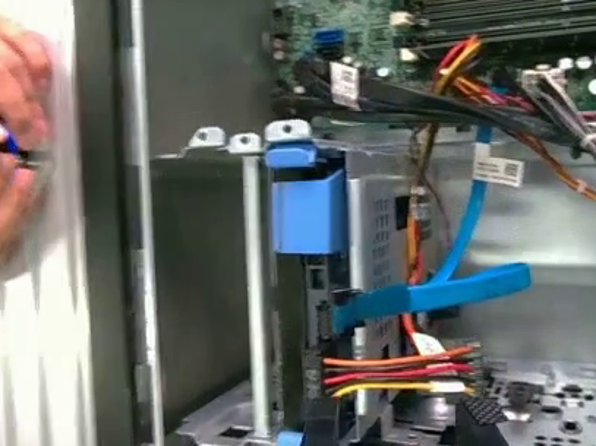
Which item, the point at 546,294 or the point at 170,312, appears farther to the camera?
the point at 546,294

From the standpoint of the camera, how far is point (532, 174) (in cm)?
31.9

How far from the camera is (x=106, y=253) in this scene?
0.228m

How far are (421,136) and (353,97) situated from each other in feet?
0.127

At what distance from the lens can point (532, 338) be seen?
0.326 metres

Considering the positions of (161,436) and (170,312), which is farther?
(170,312)

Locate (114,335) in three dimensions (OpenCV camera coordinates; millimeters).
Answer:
(-68, 42, 230)

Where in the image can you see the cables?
(587, 149)

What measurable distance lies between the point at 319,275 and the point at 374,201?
0.038 m

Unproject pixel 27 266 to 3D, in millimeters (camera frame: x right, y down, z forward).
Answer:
(-219, 35, 500)

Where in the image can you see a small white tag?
(497, 167)

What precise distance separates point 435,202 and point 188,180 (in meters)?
0.129

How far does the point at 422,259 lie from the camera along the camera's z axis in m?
0.291

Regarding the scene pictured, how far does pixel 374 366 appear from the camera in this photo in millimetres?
204

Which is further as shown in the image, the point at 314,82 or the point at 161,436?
the point at 314,82

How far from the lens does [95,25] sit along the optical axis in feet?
0.728

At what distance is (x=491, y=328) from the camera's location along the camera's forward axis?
0.336 meters

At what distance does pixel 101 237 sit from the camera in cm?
22.8

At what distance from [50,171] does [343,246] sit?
343 mm
